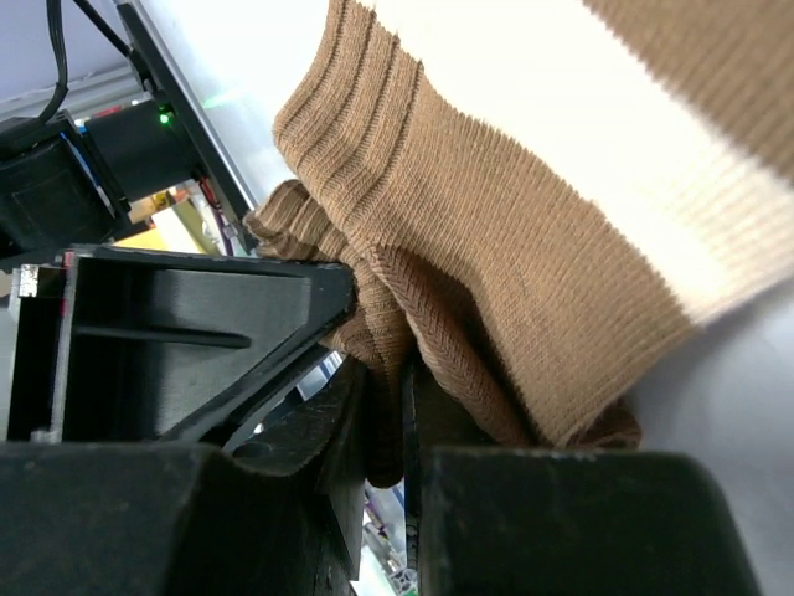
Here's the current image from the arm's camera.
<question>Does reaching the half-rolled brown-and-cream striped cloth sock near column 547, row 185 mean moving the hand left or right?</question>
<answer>Right.</answer>
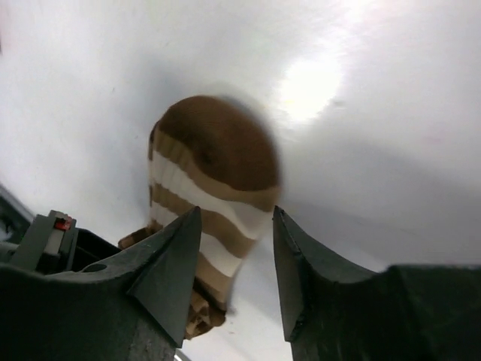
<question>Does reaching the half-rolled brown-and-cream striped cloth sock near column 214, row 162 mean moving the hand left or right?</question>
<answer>Left.</answer>
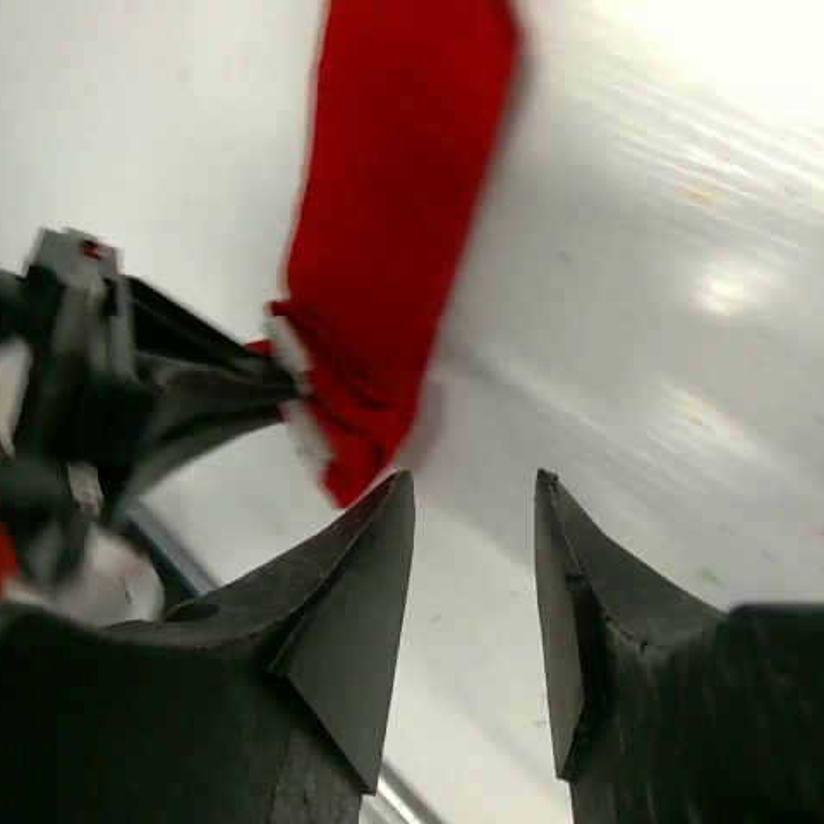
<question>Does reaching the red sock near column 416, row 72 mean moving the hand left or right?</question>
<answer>Left.</answer>
